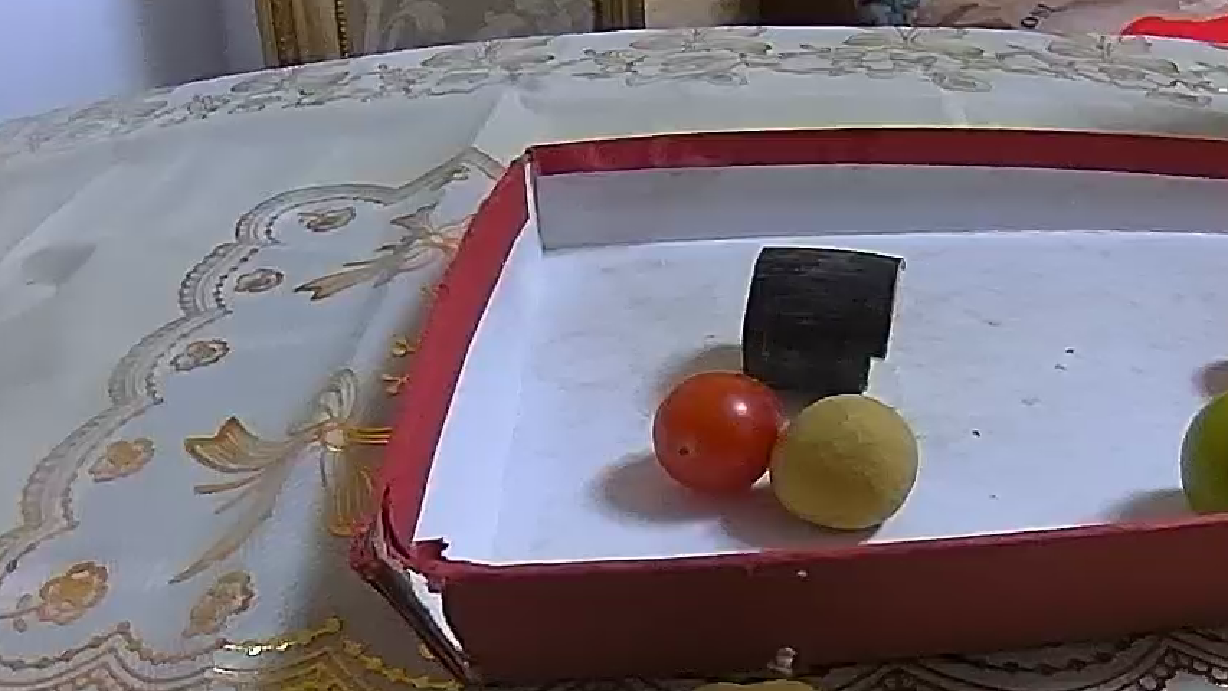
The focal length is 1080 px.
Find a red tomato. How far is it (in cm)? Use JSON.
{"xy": [716, 422], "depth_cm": 21.6}
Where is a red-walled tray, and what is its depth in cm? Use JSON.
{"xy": [1076, 291], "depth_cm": 30.3}
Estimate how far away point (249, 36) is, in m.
0.79
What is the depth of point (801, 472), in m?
0.21
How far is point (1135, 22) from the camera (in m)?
1.01
